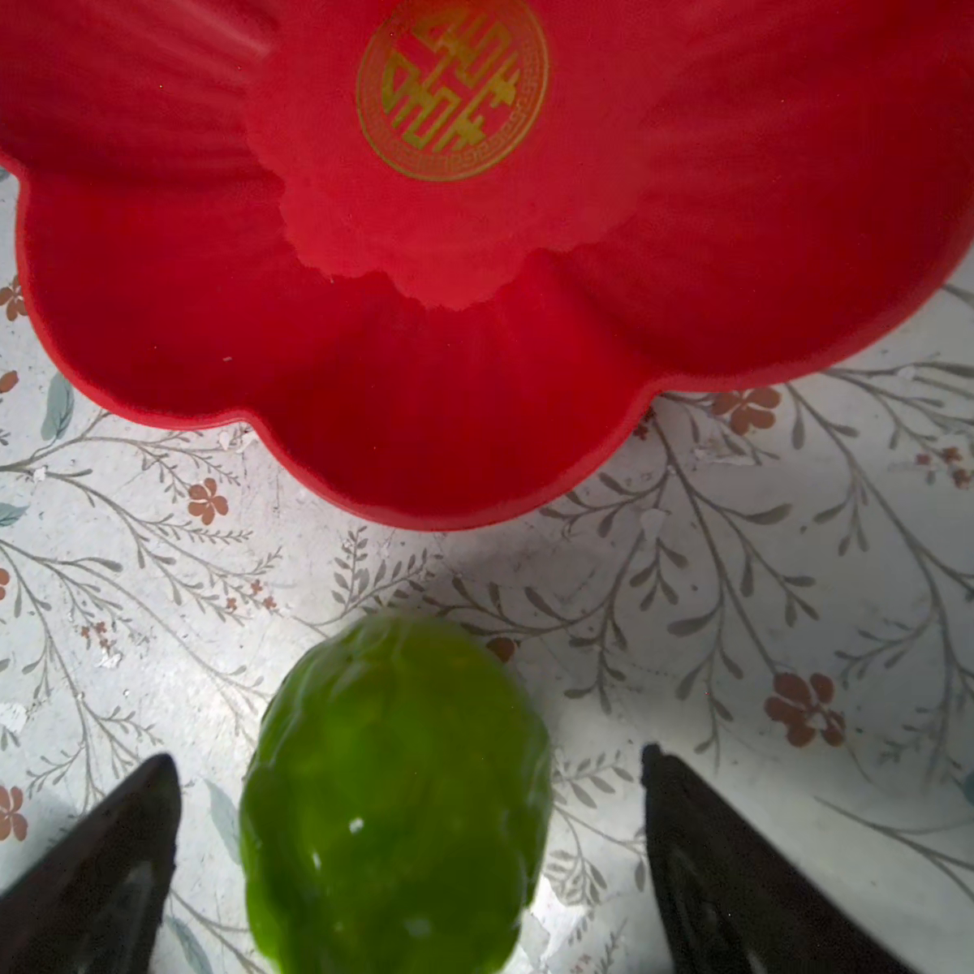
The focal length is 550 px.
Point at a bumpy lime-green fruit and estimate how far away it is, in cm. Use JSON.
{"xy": [393, 792], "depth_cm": 9.6}
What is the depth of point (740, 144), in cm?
13.9
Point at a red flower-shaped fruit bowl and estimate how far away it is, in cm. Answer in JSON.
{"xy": [170, 252], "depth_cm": 15.5}
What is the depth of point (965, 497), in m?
0.137
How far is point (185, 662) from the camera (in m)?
0.177
